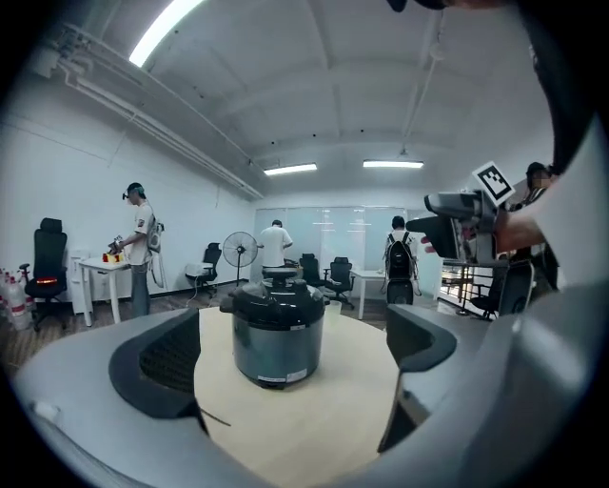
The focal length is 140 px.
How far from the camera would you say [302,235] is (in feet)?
13.77

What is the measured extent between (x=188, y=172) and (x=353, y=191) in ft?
13.91

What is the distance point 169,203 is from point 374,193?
195.11 inches

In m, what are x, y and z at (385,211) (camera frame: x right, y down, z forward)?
(2.344, -0.860, 3.583)

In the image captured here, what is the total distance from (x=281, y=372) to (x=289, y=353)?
5.7 cm

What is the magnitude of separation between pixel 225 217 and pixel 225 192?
744mm

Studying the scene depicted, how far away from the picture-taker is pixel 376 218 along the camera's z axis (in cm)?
364.5

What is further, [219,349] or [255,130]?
[255,130]

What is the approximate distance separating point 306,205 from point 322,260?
5.631ft

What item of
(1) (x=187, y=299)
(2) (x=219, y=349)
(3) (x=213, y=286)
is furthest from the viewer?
(3) (x=213, y=286)

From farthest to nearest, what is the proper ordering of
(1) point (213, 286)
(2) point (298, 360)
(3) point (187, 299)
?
(1) point (213, 286)
(3) point (187, 299)
(2) point (298, 360)

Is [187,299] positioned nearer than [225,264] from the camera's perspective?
Yes

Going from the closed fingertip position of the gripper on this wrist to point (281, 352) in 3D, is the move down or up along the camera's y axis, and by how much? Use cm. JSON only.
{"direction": "down", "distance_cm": 17.7}

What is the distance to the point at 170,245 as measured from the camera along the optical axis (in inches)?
90.25

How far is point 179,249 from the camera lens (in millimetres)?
2476

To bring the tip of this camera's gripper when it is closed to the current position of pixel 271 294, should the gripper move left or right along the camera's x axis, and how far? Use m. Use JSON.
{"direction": "left", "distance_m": 0.072}

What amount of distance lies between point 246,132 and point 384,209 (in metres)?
4.15

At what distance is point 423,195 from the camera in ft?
10.63

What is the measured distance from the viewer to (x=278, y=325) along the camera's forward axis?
25.5cm

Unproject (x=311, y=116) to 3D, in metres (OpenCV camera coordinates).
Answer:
(0.228, -2.700, 2.500)

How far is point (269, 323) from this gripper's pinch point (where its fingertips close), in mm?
191

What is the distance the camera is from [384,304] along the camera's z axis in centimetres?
302.6

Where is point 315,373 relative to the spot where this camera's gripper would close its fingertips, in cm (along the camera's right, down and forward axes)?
(3.2, 31.3, 20.7)

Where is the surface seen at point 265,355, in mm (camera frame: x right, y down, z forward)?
(-74, 239, 253)

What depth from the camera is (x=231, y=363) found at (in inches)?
12.53

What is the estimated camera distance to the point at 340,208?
3.98 meters
